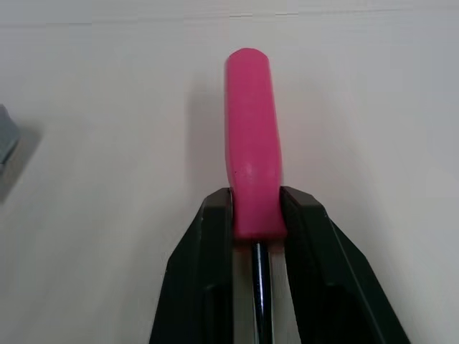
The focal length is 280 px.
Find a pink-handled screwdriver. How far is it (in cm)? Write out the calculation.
Pixel: (252, 172)
Edges: (233, 197), (279, 194)
Size in pixels = √((279 - 233)² + (197 - 194)²) = 46 px
Actual size ≈ 1.5 cm
Depth = focal length × actual size / size in pixels = 280 × 1.5 / 46 = 9.1 cm
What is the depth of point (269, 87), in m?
0.111
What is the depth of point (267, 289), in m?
0.081
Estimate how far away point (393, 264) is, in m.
0.094
